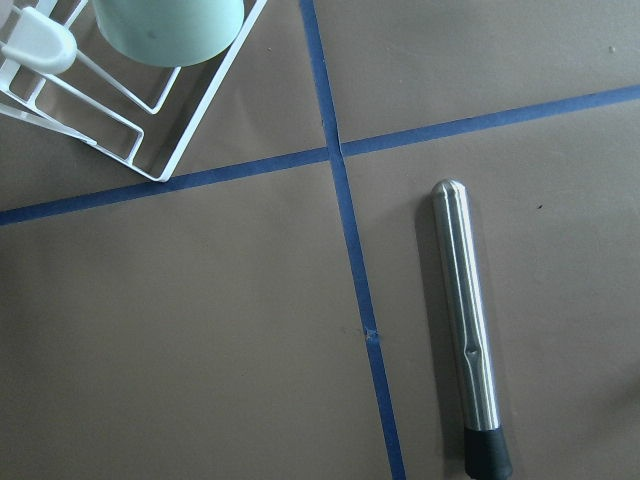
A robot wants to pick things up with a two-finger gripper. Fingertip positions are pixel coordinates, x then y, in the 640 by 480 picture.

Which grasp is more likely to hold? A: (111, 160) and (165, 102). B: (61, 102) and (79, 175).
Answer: B

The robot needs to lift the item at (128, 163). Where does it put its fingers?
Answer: [[65, 111], [144, 147]]

